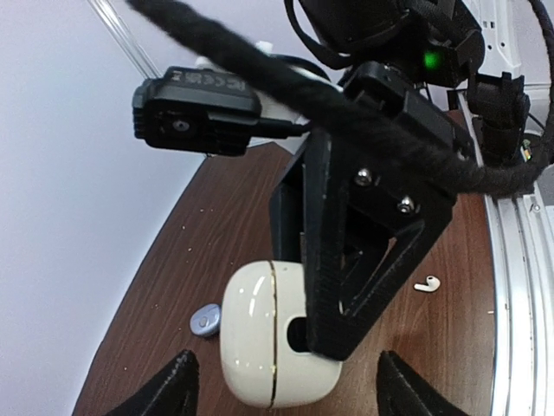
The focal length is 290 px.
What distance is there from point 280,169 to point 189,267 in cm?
27.9

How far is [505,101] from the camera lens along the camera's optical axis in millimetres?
277

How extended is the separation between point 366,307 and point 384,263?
2.0 cm

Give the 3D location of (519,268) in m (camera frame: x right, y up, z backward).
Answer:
(0.281, -0.061, -0.267)

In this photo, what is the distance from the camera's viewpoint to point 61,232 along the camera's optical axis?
0.506 m

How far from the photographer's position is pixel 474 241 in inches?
12.64

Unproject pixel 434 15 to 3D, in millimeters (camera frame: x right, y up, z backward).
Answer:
(99, 133, -143)

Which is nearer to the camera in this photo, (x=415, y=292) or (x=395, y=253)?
(x=395, y=253)

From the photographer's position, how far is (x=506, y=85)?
0.862 feet

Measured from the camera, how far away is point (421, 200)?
0.106m

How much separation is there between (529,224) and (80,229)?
2.694ft

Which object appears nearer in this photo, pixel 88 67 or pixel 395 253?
pixel 395 253

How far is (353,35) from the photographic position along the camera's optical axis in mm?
139

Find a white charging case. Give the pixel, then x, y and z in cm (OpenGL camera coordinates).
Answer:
(269, 333), at (-0.5, -3.7, -8.8)

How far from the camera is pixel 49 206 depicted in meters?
0.486

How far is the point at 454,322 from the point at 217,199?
54.3 cm

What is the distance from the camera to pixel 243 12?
0.528 metres

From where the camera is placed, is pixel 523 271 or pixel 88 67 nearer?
pixel 523 271
